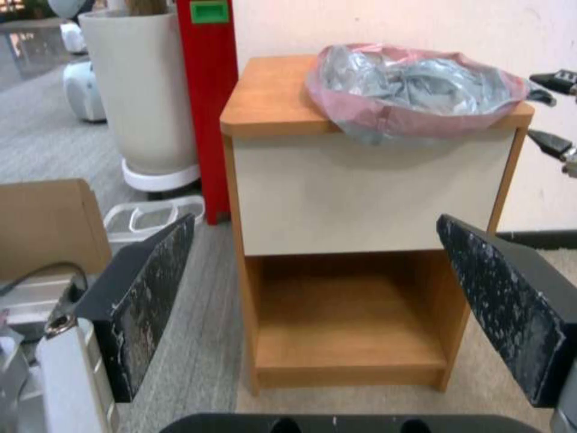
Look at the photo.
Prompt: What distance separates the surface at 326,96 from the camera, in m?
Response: 0.342 m

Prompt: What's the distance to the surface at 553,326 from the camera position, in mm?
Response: 68 mm

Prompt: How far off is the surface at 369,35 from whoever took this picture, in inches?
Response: 25.0 in

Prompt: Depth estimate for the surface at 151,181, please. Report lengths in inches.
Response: 41.0 in

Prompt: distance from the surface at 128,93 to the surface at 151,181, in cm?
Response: 23.9 cm

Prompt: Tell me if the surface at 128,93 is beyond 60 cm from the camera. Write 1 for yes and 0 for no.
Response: 1

